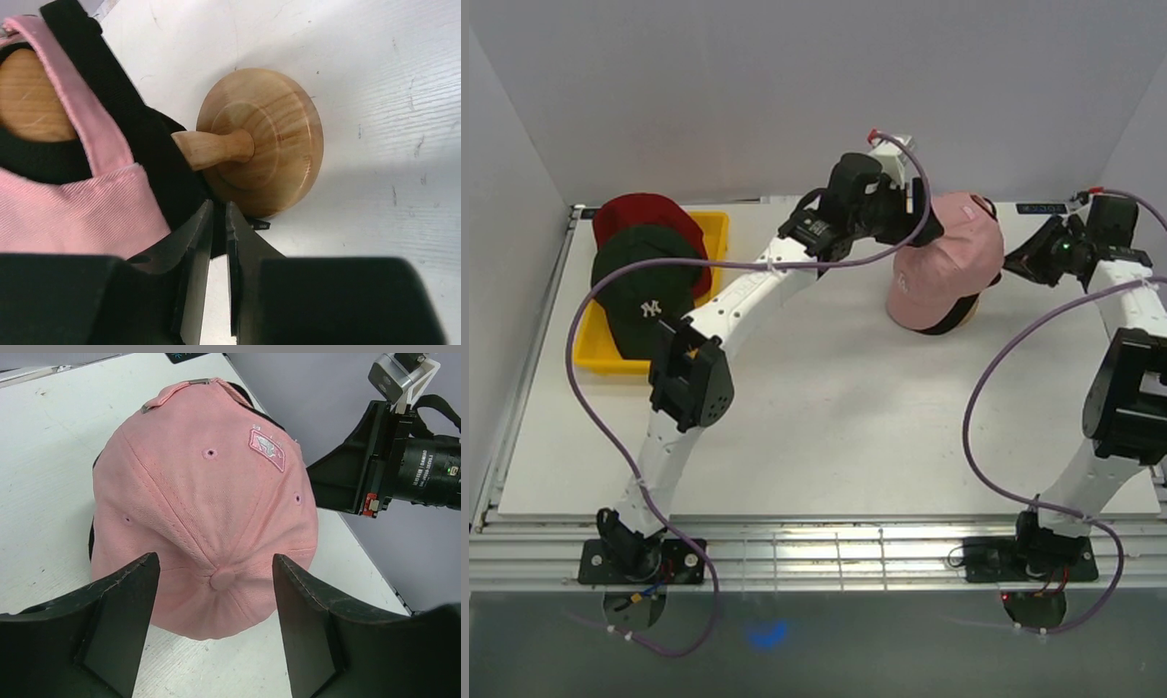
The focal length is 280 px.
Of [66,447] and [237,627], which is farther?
[66,447]

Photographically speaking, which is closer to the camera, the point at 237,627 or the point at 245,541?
the point at 245,541

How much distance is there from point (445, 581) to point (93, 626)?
2.153ft

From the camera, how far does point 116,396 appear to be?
0.408m

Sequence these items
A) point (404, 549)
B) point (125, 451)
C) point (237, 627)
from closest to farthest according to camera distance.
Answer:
point (125, 451) < point (237, 627) < point (404, 549)

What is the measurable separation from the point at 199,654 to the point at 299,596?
12.21 inches

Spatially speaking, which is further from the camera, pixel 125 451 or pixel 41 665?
pixel 125 451

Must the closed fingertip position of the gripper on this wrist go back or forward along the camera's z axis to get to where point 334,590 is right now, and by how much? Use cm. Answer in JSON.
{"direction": "back", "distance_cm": 5.5}

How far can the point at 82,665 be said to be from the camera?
7.4cm

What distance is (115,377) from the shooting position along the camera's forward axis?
41.6cm

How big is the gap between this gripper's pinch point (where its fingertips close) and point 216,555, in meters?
0.005

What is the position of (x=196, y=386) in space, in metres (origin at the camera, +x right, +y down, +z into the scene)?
(-0.019, -0.094, 0.186)

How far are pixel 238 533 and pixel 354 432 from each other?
169 millimetres

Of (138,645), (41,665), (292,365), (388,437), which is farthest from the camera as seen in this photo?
(292,365)

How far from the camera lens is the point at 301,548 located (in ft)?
0.619

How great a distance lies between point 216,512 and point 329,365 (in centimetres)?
43.7

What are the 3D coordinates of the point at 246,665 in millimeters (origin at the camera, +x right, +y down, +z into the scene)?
(30, 190, 389)

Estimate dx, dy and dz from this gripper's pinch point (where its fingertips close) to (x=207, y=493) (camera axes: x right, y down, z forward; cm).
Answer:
(-0.4, -3.5, 0.3)

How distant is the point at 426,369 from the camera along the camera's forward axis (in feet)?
0.763

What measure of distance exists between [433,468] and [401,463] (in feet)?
0.083

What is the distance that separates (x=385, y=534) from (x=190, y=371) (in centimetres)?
47.8

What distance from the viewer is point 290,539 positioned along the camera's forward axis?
0.183m

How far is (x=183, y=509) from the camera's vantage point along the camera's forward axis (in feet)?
0.485

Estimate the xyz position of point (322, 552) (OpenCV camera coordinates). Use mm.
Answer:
(175, 45, 509)

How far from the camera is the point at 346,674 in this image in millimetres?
63

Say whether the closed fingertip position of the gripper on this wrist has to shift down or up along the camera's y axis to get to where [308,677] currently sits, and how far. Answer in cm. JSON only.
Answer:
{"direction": "down", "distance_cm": 2.9}

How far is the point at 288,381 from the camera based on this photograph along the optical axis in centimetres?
51.2
